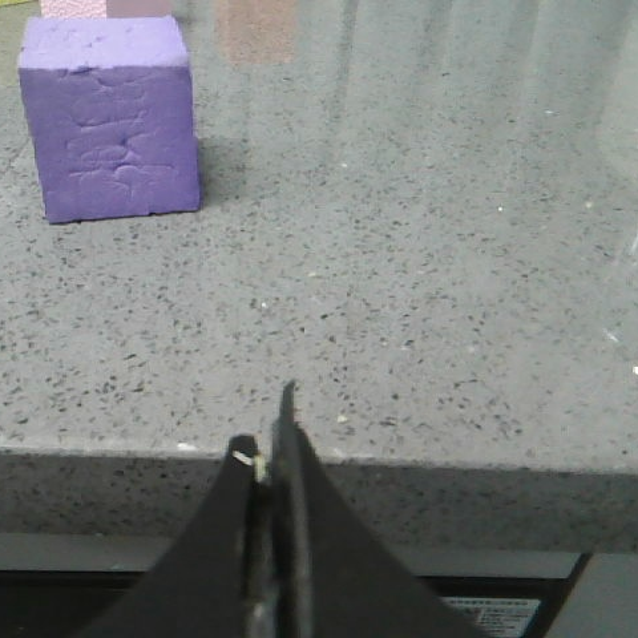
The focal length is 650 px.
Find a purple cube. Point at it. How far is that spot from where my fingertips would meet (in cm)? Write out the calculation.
Where the fingertips would meet: at (274, 483), depth ≈ 11.7 cm
Purple cube: at (104, 80), depth ≈ 22.5 cm
Forward = object depth - fingertip depth = 22.5 - 11.7 = 10.8 cm
Right of the fingertips ≈ -5.5 cm
Down from the fingertips ≈ -10.8 cm
Total distance = sqrt(forward^2 + right^2 + down^2) = sqrt(10.8^2 + (-5.5)^2 + (-10.8)^2) = 16.2 cm
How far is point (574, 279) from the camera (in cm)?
22.8
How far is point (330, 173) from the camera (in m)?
0.289
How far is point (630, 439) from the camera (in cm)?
17.2
